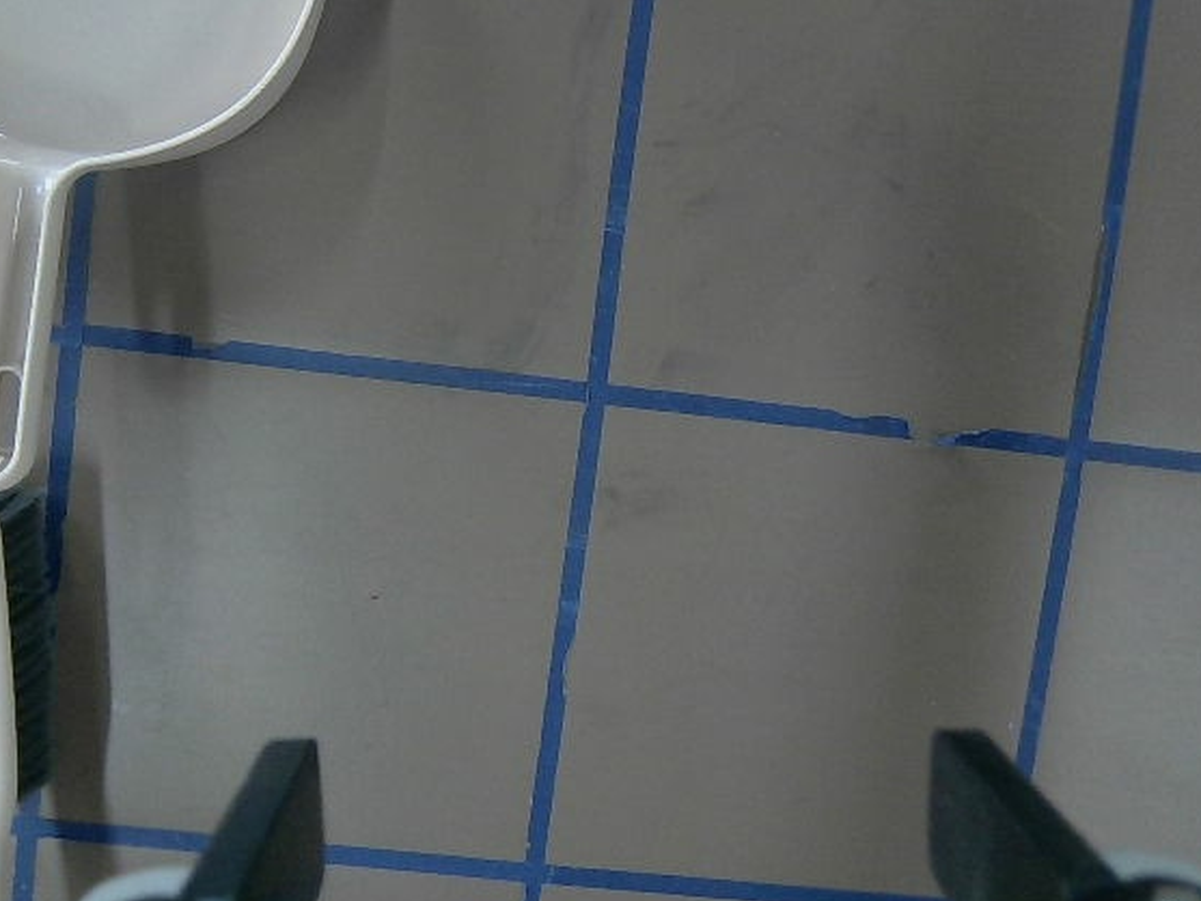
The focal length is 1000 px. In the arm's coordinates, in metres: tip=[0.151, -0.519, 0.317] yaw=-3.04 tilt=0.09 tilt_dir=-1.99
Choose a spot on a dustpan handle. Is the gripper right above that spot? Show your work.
Dustpan handle: at (20, 216)
Going straight down, the gripper lands at: (546, 504)
Error right in the picture ≈ -0.220 m
Error up in the picture ≈ 0.132 m
Picture right, in the arm's axes = (cos(yaw), sin(yaw)) = (cos(-3.04), sin(-3.04)) = (-0.995, -0.101)
Picture up, in the arm's axes = (-sin(yaw), cos(yaw)) = (0.101, -0.995)
Move = error right · picture right + error up · picture up = -0.220 · (-0.995, -0.101) + 0.132 · (0.101, -0.995) = (0.232, -0.109) m
Target = tip + move = (0.151, -0.519) + (0.232, -0.109) = (0.383, -0.628) m
Distance to move = √(0.232² + (-0.109)²) = 0.256 m
Lined up (within 0.02 m)? 0.256 ≥ 0.02, so no
